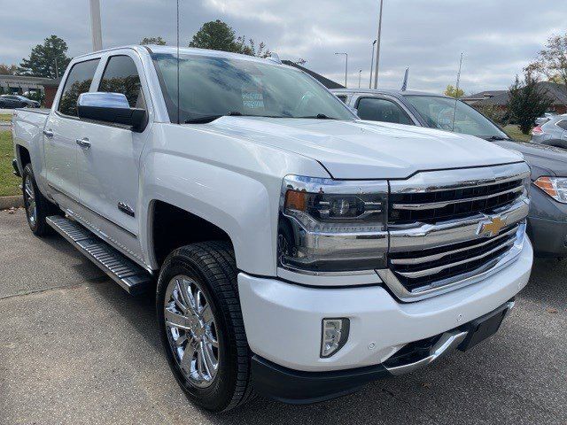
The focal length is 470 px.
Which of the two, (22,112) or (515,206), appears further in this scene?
(22,112)

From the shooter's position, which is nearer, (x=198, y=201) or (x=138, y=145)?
(x=198, y=201)

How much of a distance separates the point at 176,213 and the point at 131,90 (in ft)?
3.48

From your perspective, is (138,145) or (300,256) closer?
(300,256)

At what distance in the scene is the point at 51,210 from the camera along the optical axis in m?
5.37

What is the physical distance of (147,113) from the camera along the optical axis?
2855 mm

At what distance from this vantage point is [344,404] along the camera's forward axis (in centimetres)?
260

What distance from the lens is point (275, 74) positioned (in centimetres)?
367

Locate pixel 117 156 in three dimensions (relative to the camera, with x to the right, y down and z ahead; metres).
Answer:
(-1.09, -0.37, 3.07)

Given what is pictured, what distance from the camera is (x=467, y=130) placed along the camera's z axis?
18.4ft

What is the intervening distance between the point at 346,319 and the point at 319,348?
16 cm

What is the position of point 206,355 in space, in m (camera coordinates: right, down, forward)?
(-0.39, 0.73, 2.38)

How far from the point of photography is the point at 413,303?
6.59 feet

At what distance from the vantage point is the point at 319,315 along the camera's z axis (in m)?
1.78

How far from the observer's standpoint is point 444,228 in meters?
2.02

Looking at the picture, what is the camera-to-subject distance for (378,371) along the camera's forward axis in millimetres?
1953

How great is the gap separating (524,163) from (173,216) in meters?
2.05

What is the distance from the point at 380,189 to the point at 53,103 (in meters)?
4.17

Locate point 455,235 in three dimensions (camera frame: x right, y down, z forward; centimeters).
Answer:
(77, 10, 209)

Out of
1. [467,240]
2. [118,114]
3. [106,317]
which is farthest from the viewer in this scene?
[106,317]

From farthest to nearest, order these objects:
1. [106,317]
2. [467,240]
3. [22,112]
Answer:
[22,112], [106,317], [467,240]

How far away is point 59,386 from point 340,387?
1.70 m

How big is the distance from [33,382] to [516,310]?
3595 millimetres
